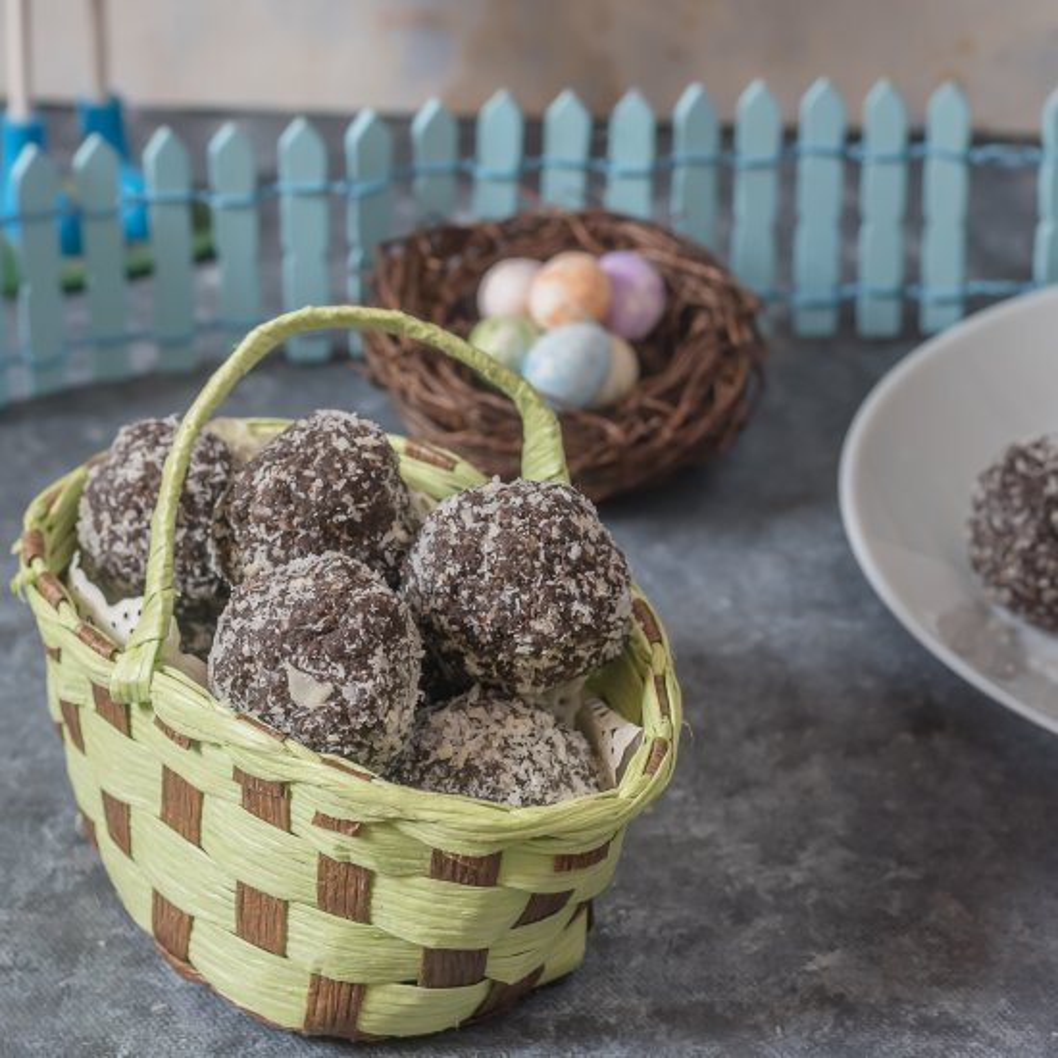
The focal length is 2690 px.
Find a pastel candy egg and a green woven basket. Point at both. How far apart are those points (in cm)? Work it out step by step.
Pastel candy egg: pixel (570, 362), depth ≈ 67.7 cm
Green woven basket: pixel (327, 826), depth ≈ 47.7 cm
Difference across the image ≈ 10.5 cm
Depth difference = 67.7 - 47.7 = 20.0 cm
Total distance = sqrt(difference across the image^2 + depth difference^2) = sqrt(10.5^2 + 20.0^2) = 22.6 cm
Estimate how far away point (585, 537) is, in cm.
50.6
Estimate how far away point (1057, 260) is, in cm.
79.5
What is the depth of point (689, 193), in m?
0.79
